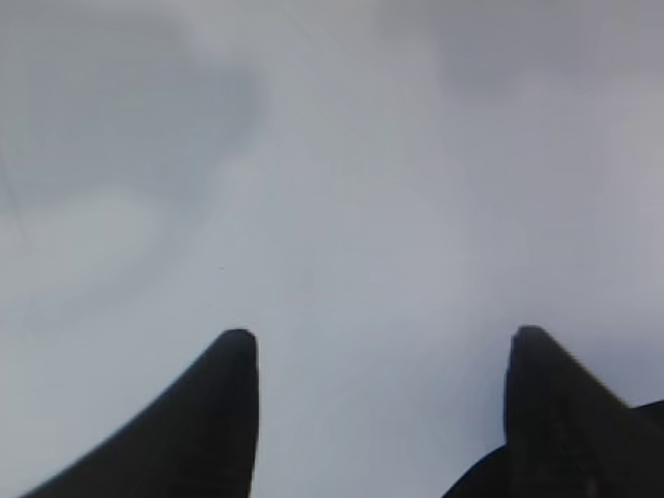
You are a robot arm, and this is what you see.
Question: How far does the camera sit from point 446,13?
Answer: 254 millimetres

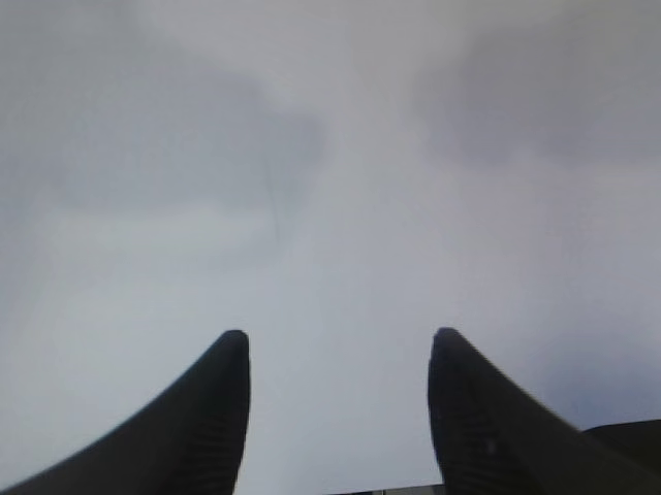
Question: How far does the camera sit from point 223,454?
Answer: 96 millimetres

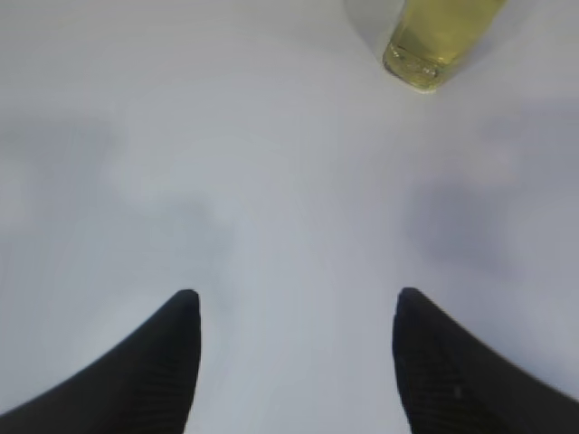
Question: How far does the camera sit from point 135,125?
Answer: 383 millimetres

